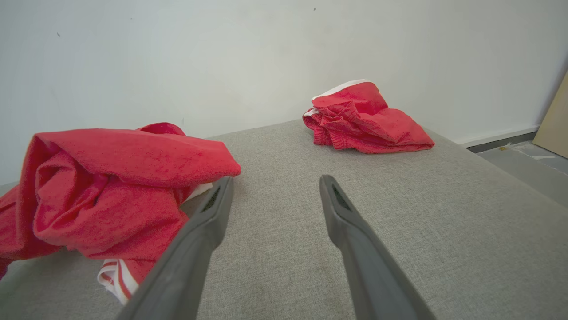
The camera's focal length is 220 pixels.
the spot at pixel 527,162 to the spot at pixel 111,189 straight line (cm): 116.4
the spot at pixel 112,16 ↔ the spot at pixel 337,206 distance (cm): 60.3
depth at the spot at pixel 232,123 (cm): 58.8
the spot at pixel 112,109 z distance from camera (cm): 52.1
range to the spot at pixel 337,206 (cm): 9.1
the spot at pixel 527,162 depth (cm): 74.2
